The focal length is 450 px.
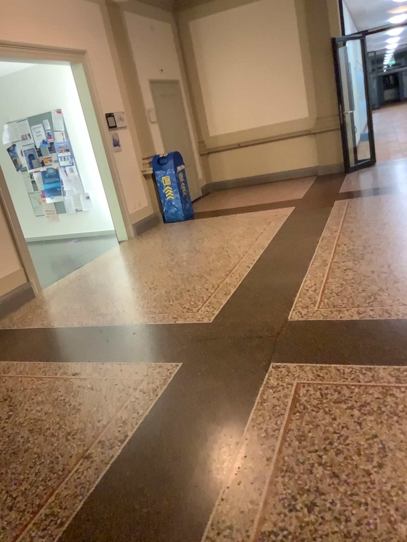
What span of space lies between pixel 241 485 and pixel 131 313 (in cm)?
222

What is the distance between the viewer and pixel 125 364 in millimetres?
2977

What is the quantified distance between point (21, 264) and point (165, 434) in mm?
3193

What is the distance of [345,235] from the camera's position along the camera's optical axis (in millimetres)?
4625

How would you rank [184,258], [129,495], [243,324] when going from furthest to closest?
[184,258] → [243,324] → [129,495]

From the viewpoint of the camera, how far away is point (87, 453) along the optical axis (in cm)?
218

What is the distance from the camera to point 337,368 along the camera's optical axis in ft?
7.87

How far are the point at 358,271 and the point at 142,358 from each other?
1.87 m

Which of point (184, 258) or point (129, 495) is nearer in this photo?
point (129, 495)

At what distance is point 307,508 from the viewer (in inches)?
64.1

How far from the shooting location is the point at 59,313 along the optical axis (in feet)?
13.6

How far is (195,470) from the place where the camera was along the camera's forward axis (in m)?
1.91

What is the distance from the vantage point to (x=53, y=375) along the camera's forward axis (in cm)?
303

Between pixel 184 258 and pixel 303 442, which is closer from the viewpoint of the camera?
pixel 303 442

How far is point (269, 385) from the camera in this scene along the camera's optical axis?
7.79ft

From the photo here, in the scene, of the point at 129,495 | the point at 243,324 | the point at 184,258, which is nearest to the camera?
the point at 129,495

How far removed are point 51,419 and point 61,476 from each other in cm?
51

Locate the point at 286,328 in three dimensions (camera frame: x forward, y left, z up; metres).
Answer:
(2.96, -0.55, -0.42)

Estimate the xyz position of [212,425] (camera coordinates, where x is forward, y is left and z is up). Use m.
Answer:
(2.17, -0.05, -0.78)

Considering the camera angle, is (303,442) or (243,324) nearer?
(303,442)

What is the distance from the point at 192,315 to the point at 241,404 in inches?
50.6

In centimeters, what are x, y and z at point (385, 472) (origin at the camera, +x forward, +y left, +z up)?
(171, -70, -79)

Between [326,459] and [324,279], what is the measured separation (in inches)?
77.2
